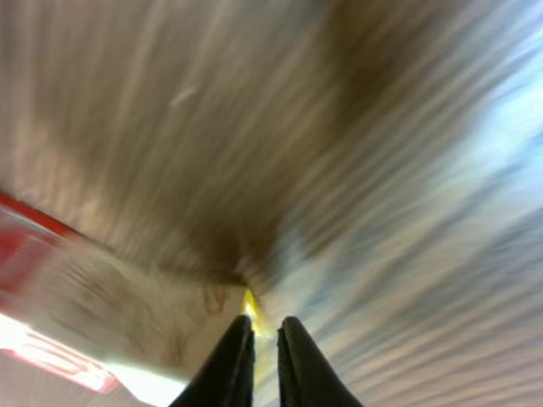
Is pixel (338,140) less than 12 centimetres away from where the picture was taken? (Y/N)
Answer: Y.
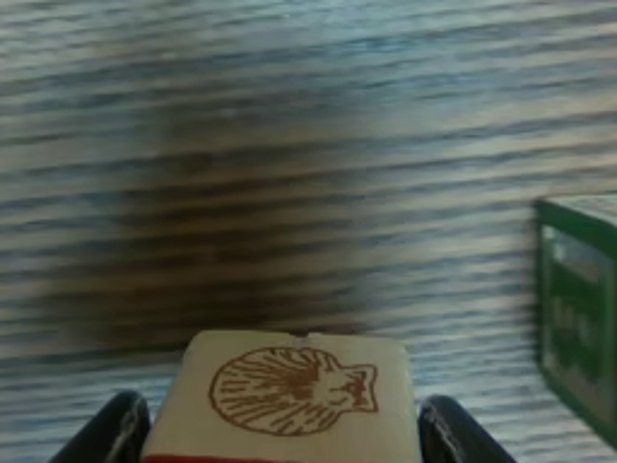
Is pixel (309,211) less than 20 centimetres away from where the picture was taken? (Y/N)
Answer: Y.
